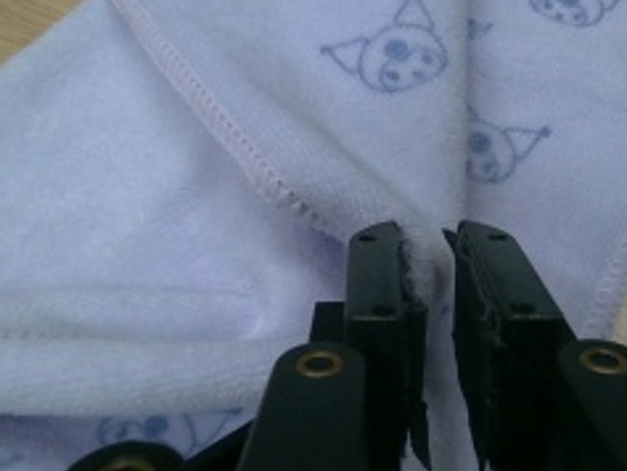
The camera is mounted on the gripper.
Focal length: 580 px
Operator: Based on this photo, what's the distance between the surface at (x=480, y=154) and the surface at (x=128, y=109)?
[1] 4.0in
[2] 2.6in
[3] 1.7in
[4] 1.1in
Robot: 1
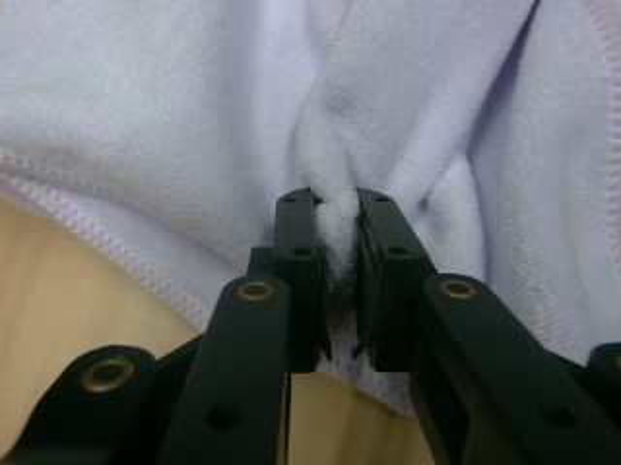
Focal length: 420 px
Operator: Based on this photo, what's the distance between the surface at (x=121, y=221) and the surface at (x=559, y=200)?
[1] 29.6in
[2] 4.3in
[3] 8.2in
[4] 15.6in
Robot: 2
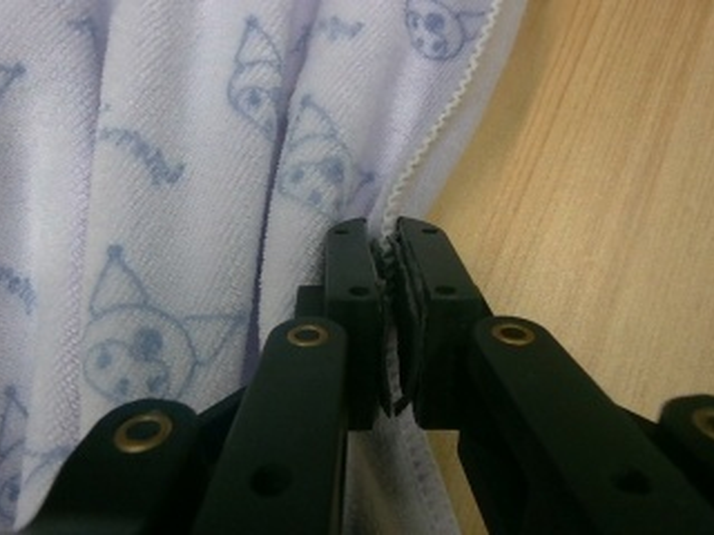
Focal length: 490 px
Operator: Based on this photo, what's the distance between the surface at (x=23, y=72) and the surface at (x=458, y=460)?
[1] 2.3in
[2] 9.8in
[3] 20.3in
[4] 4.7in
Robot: 4
